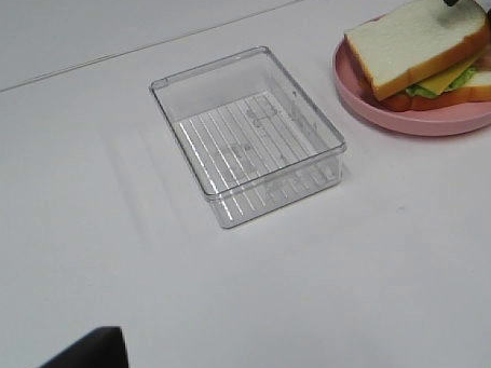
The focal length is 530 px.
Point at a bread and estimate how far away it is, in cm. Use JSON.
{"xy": [401, 48], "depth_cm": 54.2}
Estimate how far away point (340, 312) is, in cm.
40.9
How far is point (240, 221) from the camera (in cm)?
47.5
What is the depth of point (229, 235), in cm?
46.9
